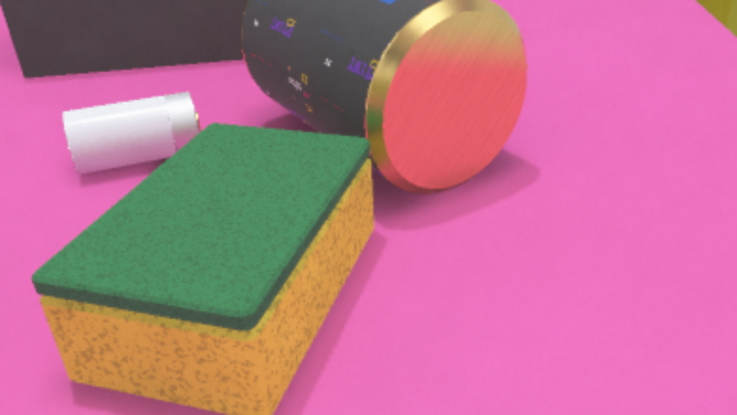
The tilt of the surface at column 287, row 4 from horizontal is 48°.
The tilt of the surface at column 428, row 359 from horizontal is 0°.
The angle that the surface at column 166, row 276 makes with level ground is 0°.
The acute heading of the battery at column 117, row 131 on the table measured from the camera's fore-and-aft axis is 72°.
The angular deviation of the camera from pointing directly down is 58°.
